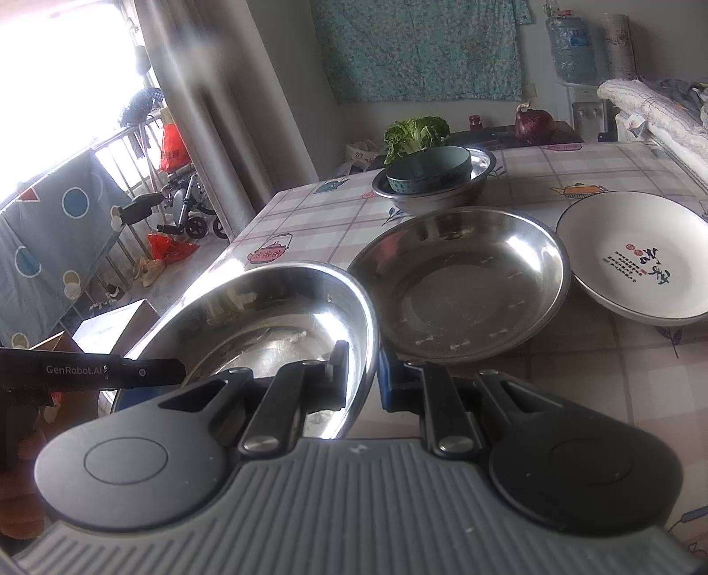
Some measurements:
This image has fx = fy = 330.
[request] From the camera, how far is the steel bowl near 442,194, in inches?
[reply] 14.2 in.
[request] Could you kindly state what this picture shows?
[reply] The picture shows a black gripper in front of a cloth-covered table set with metal and other dishes in a domestic room.
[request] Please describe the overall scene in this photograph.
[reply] A table with a checked, patterned cloth holds shiny metal vessels, a white dish with printed characters, and a leafy green vegetable beside a dark green bowl. A black gripper is in the foreground. Behind the table are a patterned blue cloth on the wall and a water dispenser, and a bright balcony with a railing lies to the left.
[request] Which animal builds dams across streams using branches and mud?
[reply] The beaver builds dams using branches and mud.
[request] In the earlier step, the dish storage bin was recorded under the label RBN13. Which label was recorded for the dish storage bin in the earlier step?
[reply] The label RBN13.
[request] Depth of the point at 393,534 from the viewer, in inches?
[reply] 1.4 in.
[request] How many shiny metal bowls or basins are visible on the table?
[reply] There are three shiny metal bowls or basins visible.
